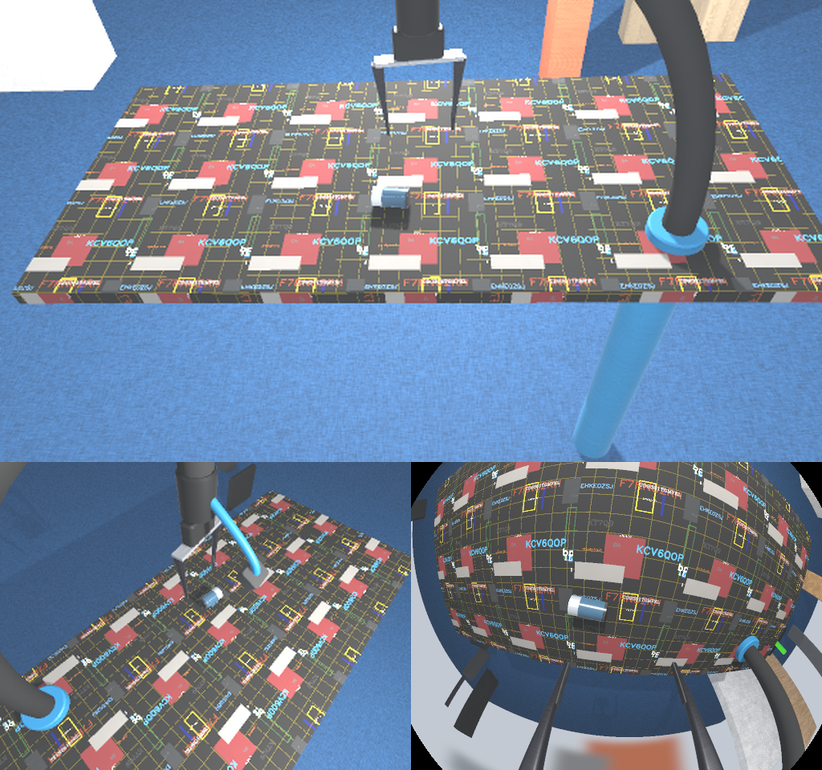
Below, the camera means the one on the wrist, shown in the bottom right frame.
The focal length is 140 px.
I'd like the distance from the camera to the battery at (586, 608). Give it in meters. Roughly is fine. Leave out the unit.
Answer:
0.22
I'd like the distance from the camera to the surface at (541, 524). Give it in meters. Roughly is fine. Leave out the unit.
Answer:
0.18
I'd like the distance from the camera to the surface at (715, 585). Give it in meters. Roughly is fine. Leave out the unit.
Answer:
0.22
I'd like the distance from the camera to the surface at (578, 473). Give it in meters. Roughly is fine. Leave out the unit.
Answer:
0.14
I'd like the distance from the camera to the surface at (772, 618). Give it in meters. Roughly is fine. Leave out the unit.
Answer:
0.25
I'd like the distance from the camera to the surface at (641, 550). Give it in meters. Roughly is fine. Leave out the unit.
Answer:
0.20
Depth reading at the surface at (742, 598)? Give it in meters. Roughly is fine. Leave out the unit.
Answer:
0.23
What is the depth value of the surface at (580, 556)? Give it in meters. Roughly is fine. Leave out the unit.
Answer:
0.21
